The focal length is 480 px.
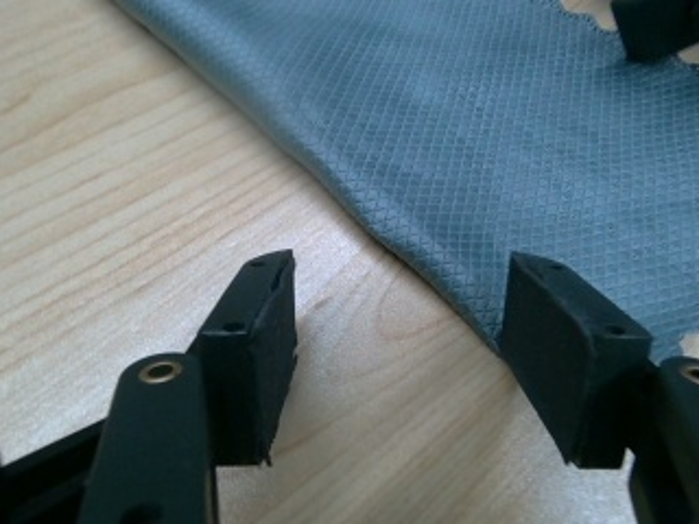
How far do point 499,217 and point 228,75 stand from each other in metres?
0.091

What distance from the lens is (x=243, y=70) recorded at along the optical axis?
0.472 feet

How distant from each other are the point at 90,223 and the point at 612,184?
0.143 metres

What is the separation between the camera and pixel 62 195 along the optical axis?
0.425 feet

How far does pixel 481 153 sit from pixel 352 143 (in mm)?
38

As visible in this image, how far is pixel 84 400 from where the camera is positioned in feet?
0.336

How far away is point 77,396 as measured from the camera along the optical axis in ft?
0.337

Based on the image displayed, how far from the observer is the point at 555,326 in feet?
0.245

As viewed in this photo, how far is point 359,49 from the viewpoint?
0.158 metres

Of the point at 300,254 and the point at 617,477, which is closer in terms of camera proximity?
the point at 617,477

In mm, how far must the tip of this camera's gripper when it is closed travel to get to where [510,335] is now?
29

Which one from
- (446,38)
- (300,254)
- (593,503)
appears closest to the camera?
(593,503)

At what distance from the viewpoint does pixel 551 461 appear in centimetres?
9.7

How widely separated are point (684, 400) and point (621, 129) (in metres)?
0.111

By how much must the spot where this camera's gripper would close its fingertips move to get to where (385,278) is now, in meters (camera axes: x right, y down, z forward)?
(-0.002, -0.004, 0.004)

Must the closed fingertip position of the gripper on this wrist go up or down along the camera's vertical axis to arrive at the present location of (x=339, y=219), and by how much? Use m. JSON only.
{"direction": "up", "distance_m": 0.019}

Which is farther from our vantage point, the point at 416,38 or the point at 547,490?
the point at 416,38

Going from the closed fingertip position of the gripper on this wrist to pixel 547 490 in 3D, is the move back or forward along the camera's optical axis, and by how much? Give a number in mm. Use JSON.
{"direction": "back", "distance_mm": 19}

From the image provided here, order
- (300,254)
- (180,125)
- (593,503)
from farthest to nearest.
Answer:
(180,125), (300,254), (593,503)

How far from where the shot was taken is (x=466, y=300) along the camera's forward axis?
11.1 cm

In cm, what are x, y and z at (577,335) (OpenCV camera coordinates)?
(3.3, 1.1, 6.9)

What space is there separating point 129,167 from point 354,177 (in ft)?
0.210

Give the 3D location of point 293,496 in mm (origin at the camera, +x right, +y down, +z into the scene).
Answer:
(-11, 46, 93)

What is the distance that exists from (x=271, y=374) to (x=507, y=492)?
55 millimetres

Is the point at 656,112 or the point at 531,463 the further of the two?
the point at 656,112

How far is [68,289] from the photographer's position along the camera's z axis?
115mm

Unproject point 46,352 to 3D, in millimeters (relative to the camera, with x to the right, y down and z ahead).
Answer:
(-69, 21, 108)
